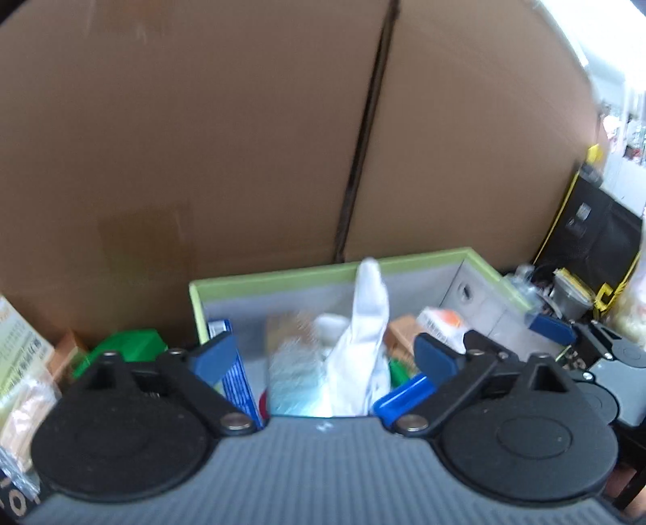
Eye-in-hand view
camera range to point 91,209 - 15 centimeters
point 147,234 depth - 18 centimeters
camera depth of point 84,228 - 15 centimeters
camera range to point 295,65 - 17 centimeters
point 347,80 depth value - 19 centimeters
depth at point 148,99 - 14 centimeters
